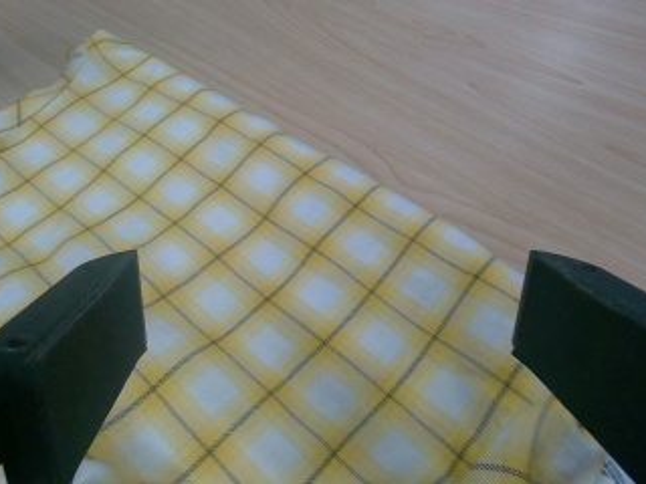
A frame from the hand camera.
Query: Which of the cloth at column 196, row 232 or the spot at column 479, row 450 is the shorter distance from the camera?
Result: The closer one is the spot at column 479, row 450.
